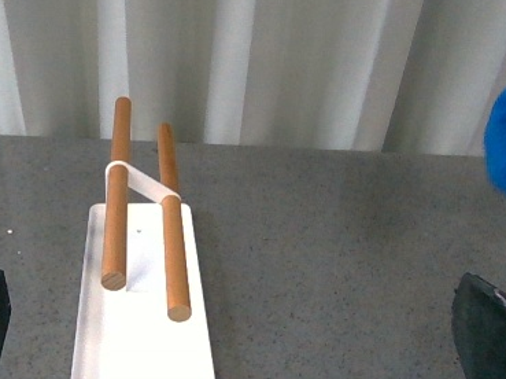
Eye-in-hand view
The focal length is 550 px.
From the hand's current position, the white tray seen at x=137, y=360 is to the left.
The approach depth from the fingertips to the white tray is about 0.217 metres.
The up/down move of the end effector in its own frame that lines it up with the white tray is 0.259 metres down.
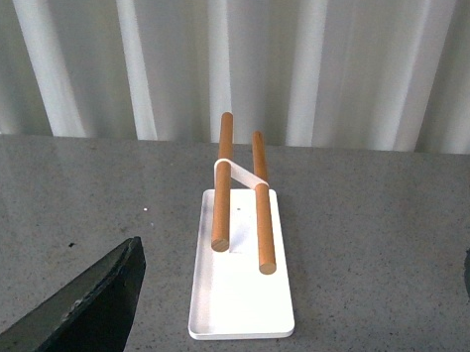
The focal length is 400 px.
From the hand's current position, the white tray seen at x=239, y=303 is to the left.
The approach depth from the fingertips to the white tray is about 0.215 metres.
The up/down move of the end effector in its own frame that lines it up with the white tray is 0.260 metres down.
